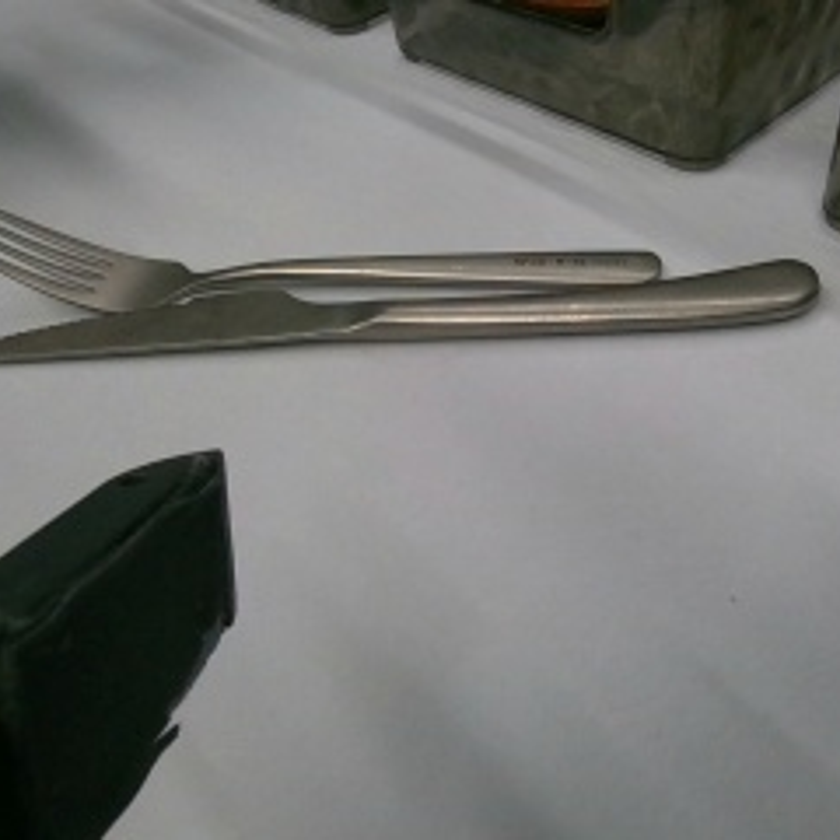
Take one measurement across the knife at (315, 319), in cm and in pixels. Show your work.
True size ≈ 21.3 cm
Opposite edges: (0, 338), (818, 289)
Apparent size = √((818 - 0)² + (338 - 289)²) = 819 px
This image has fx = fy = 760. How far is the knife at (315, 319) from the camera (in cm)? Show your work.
Distance from the camera = focal length × true size / apparent size = 760 × 21.3 / 819 = 19.8 cm
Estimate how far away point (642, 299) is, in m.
0.184
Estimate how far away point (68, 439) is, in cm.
18.1
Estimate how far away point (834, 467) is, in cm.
15.1
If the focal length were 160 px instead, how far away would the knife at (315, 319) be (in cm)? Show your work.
Distance from the camera = focal length × true size / apparent size = 160 × 21.3 / 819 = 4.2 cm
